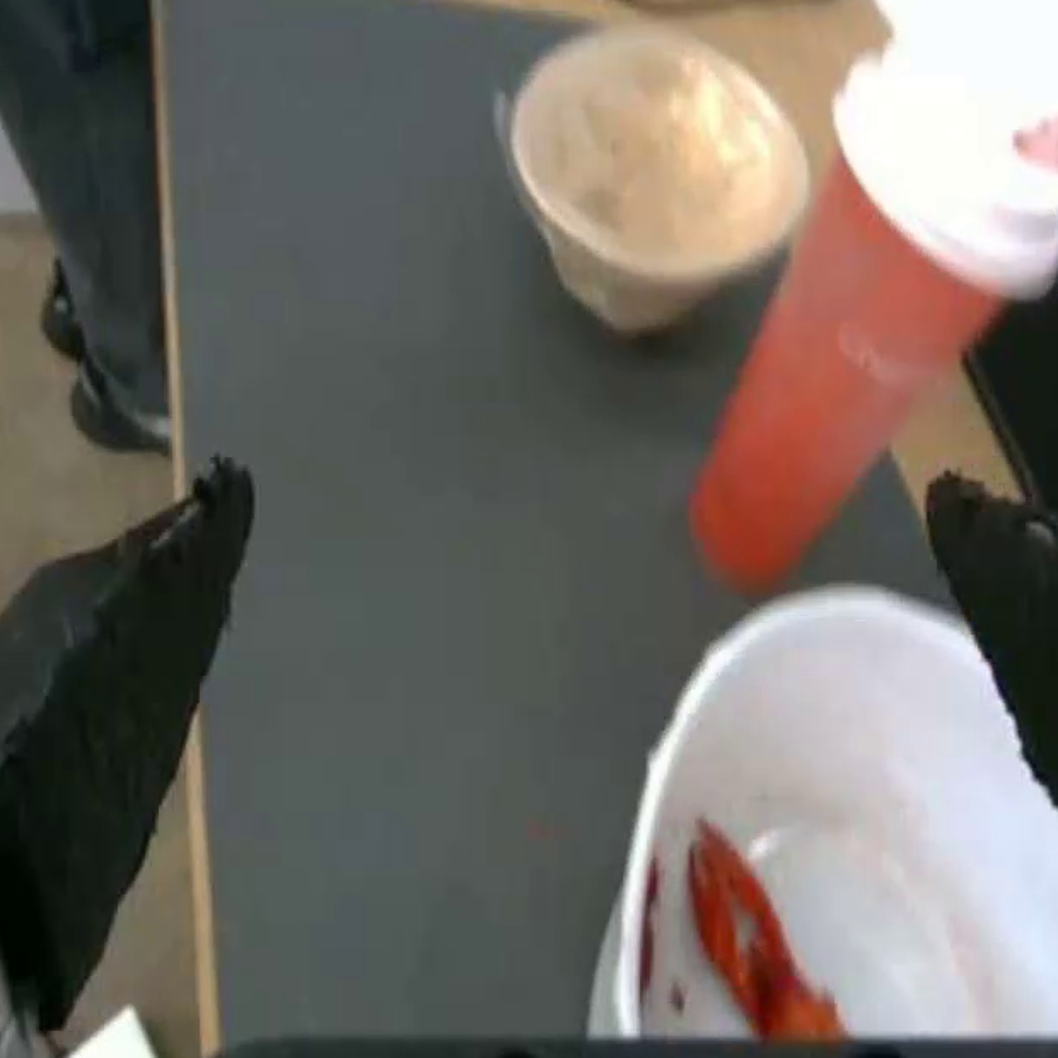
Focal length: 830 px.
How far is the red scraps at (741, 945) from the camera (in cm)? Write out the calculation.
Real size ≈ 3.0 cm
Opposite edges: (711, 963), (780, 922)
Size in the image = sqrt((780 - 711)^2 + (963 - 922)^2) = 80 px
Distance from the camera = focal length * real size / size in the image = 830 * 3.0 / 80 = 31.1 cm
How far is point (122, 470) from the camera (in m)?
1.204
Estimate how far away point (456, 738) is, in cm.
34.1
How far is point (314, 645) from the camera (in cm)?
34.2
